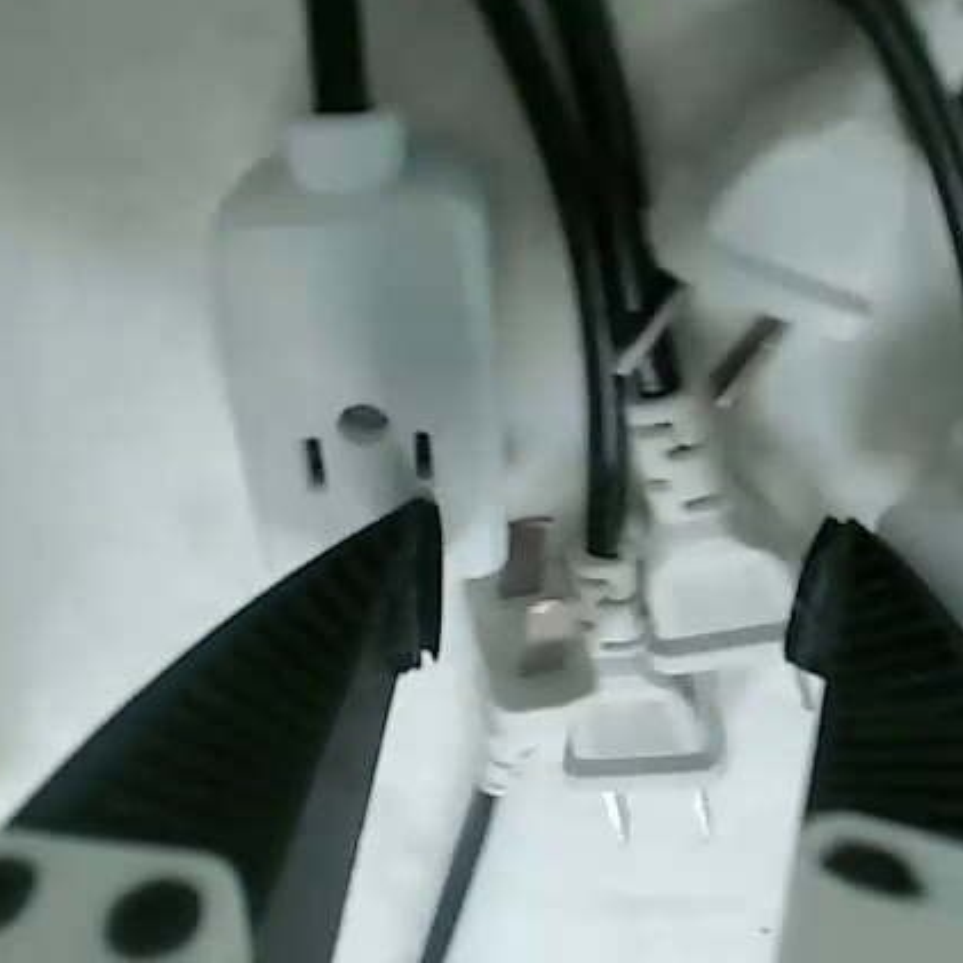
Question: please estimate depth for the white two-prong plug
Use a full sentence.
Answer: The white two-prong plug has a depth from the camera of 14.1 cm.

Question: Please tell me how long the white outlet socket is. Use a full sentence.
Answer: Judging from the image, the white outlet socket is about 4.6 cm long.

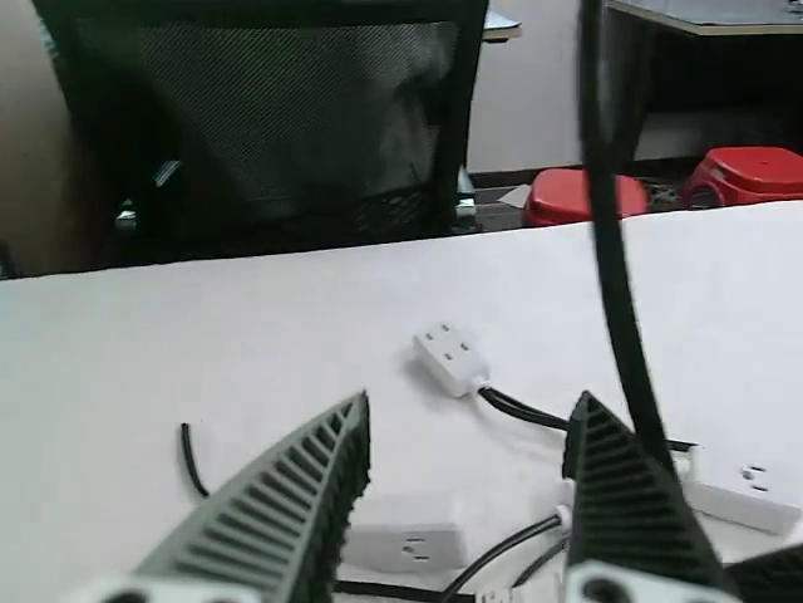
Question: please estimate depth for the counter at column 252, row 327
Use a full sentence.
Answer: The counter has a depth from the camera of 40.2 cm.

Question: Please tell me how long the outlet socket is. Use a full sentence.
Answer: Judging from the image, the outlet socket is about 5.0 cm long.

